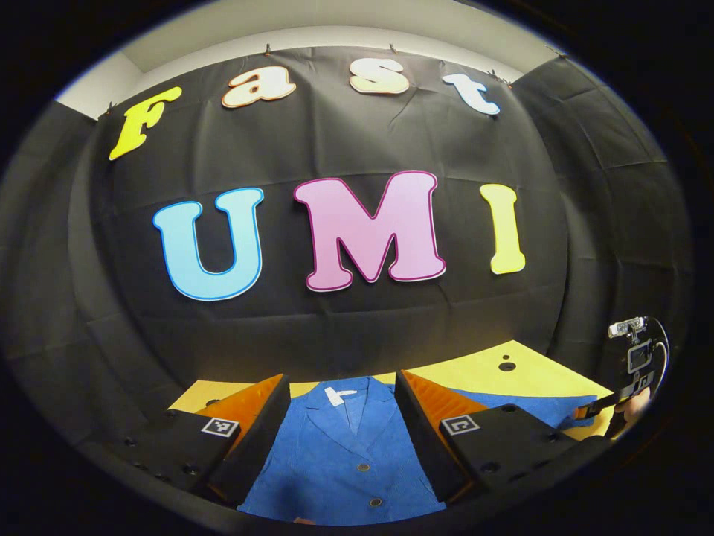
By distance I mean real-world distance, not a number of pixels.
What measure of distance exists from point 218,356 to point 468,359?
77.2 cm

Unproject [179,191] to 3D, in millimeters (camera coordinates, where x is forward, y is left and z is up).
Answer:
(520, 512, 260)

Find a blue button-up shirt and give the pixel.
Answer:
(343,454)

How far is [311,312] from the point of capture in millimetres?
605

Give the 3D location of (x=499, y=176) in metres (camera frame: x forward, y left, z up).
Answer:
(0.633, -0.477, 0.342)

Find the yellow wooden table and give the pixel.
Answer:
(533, 376)

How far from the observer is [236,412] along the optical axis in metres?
0.08

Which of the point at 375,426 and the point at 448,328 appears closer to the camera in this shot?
the point at 375,426

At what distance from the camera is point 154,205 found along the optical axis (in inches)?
20.03

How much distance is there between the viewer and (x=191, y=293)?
0.56 metres

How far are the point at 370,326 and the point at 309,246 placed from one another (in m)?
0.29

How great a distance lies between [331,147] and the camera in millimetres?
567

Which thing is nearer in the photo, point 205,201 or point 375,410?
point 375,410

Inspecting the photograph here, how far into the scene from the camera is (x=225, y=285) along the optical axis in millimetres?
565

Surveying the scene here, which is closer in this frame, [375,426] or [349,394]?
[375,426]

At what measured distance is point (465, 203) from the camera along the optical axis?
61.0 centimetres

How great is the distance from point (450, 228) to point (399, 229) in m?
0.15

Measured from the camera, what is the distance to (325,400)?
0.49 metres

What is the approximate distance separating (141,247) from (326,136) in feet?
2.24
